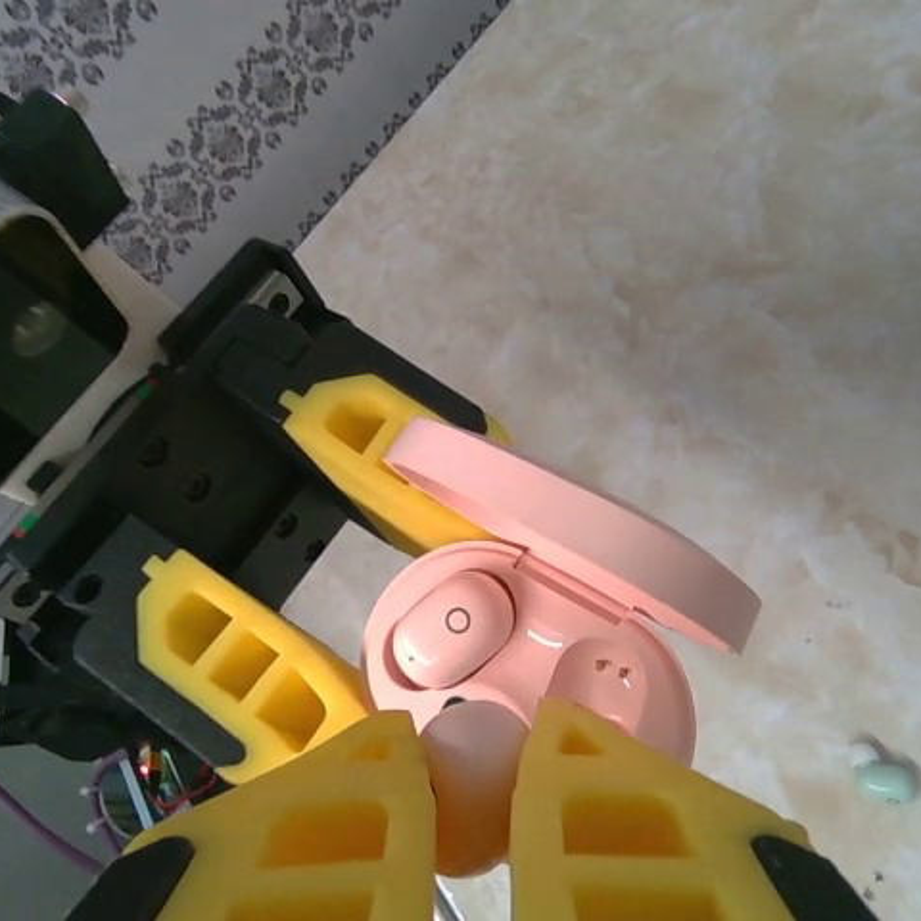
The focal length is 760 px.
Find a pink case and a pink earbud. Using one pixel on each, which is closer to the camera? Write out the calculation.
Pink case: at (637, 566), depth: about 8.9 cm
Pink earbud: at (459, 624), depth: about 12.1 cm
Depths: 8.9 < 12.1
Closer: pink case
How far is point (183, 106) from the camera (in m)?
0.587
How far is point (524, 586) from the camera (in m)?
0.127
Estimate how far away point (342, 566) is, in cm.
49.0
